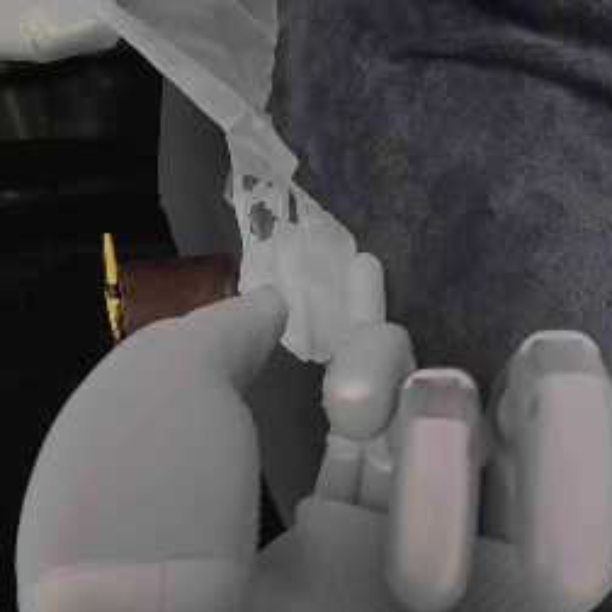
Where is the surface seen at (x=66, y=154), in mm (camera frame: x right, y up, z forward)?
(-744, 404, 841)

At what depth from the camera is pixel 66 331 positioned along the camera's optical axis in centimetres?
74.8

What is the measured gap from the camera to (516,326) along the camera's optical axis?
0.107 metres

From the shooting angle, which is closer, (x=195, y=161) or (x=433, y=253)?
(x=433, y=253)

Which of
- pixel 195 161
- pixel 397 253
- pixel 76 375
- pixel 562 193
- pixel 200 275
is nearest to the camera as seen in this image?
pixel 562 193

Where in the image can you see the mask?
[222,86]

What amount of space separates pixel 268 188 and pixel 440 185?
5.36 inches

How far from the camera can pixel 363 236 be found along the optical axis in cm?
16.7

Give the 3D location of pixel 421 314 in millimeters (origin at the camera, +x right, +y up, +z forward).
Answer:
(52, -2, 143)

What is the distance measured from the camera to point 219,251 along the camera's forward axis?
13.48 inches

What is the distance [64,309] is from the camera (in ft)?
2.497

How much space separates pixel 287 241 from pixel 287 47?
0.108 m

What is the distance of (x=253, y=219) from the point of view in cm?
25.7

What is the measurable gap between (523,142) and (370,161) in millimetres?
75

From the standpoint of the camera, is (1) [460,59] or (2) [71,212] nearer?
(1) [460,59]

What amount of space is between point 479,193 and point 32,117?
3.799 feet

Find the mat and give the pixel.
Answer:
(562, 86)

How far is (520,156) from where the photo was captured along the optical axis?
9.9cm

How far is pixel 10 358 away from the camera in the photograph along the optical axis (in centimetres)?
64.9
